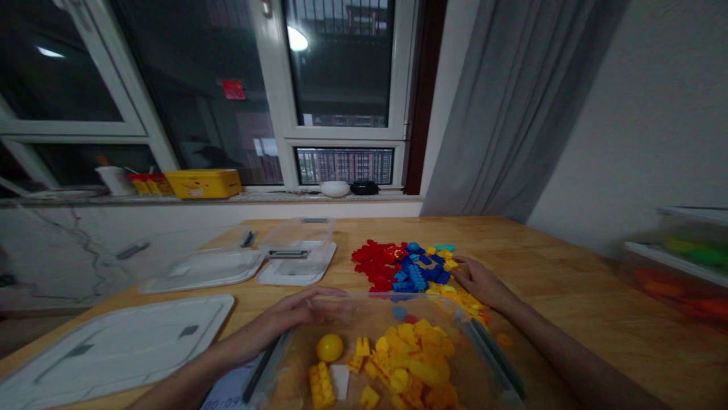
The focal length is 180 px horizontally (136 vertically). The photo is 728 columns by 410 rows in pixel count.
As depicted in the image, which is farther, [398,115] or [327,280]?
[398,115]

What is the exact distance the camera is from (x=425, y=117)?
0.753 metres

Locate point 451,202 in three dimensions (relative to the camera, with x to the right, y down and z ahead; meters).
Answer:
(0.407, -0.020, 0.908)

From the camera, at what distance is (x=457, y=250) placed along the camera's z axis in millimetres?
626

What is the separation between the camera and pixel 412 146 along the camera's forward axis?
0.798m

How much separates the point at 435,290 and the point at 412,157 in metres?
0.670

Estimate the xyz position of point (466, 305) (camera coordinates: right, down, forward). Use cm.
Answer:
(19.7, 26.7, 36.9)

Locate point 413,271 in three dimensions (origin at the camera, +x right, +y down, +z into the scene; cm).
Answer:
(10.9, 21.4, 44.7)

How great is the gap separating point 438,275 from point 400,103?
925 mm

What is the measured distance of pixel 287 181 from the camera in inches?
36.89

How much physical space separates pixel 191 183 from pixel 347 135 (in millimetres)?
709

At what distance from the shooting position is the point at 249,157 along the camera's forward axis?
3.043 metres

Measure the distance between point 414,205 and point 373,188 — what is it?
0.241 m

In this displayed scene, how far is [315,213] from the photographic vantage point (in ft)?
2.849

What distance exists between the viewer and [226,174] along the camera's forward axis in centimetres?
79.3

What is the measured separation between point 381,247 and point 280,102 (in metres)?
0.894

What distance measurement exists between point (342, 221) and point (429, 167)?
1.722 ft

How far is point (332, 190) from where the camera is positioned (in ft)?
2.758

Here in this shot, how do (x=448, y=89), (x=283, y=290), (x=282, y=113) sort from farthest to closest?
(x=282, y=113), (x=448, y=89), (x=283, y=290)

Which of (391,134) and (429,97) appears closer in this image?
(429,97)

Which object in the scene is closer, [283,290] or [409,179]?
[283,290]

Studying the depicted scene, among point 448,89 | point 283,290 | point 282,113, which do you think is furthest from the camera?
point 282,113

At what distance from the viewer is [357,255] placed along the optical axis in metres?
0.547
